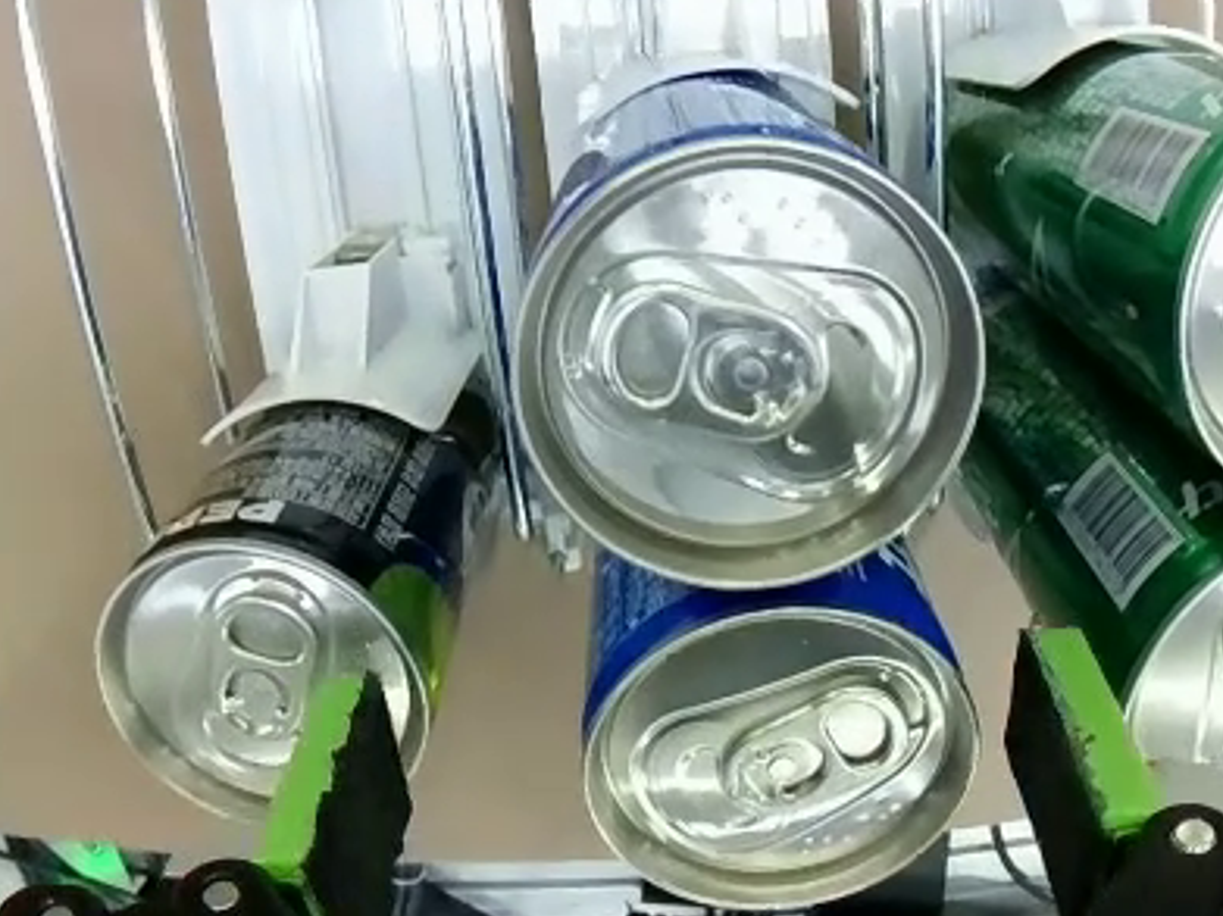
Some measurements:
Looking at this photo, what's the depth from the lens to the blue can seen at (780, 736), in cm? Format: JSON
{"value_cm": 14.0}

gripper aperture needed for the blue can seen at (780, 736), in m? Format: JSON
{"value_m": 0.050}

